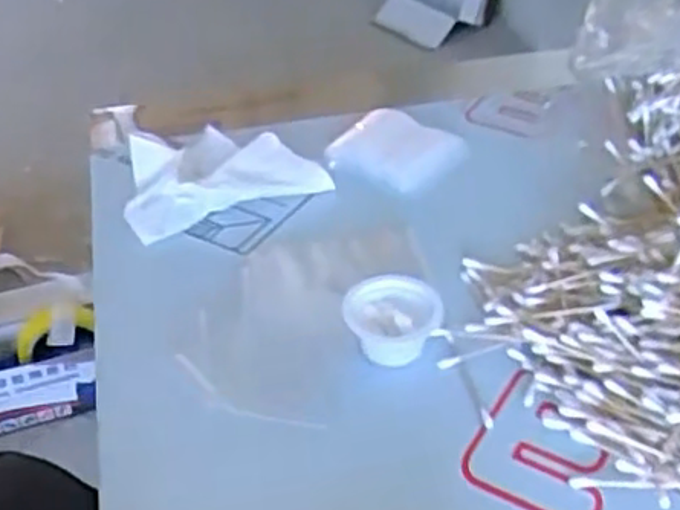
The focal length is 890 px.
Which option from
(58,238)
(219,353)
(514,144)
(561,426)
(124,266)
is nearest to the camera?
(561,426)

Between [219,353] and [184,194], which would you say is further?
[184,194]

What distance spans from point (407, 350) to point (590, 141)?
24.5cm

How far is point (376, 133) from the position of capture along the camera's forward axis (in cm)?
65.5

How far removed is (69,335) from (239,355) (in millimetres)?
583

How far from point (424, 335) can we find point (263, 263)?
0.412 feet

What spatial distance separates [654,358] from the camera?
1.505 ft

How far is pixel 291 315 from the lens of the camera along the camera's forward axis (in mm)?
519

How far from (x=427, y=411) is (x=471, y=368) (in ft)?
0.124

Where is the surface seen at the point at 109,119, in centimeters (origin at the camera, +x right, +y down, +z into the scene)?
(-18.9, -11.1, 73.2)

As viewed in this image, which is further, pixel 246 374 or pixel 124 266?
pixel 124 266

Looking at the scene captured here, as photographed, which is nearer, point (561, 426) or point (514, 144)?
point (561, 426)

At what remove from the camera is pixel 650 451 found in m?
0.432

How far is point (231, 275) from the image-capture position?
0.559m

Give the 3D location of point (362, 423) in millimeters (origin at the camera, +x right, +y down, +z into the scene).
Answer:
(12, 87, 462)

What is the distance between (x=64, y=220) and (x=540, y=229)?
885mm

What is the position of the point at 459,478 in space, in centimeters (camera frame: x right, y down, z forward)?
(5.9, 11.0, 43.8)

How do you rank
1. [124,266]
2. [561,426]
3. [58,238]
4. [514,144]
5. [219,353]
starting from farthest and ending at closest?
1. [58,238]
2. [514,144]
3. [124,266]
4. [219,353]
5. [561,426]

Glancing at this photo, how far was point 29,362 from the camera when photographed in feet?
3.309

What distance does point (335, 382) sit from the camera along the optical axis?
480 mm

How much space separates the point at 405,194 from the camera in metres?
0.611

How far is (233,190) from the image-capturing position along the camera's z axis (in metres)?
0.600

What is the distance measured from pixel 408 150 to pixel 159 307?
0.709 ft
